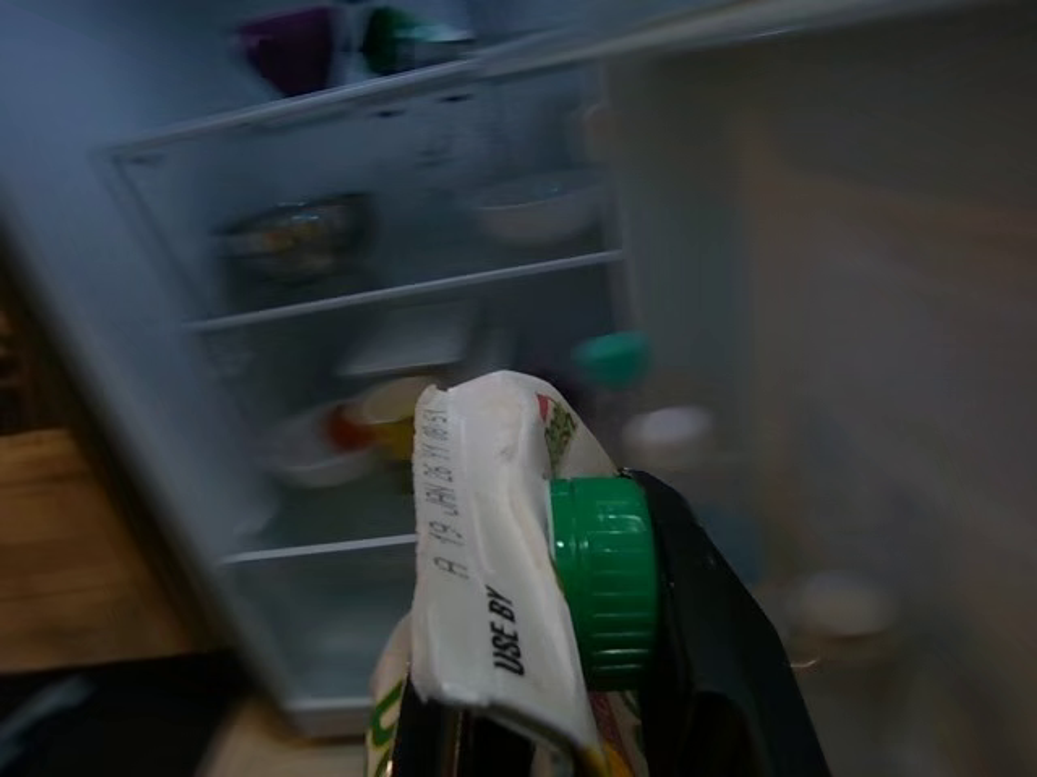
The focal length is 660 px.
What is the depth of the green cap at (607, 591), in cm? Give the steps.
True size ≈ 2.4 cm
Endpoints: (596, 477), (617, 688)
Size in pixels = √((617 − 596)² + (688 − 477)²) = 212 px
Depth = focal length × true size ÷ size in pixels = 660 × 2.4 ÷ 212 = 7.5 cm
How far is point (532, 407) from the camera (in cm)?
8.9
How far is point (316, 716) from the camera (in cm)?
82.0
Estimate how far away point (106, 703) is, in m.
0.889
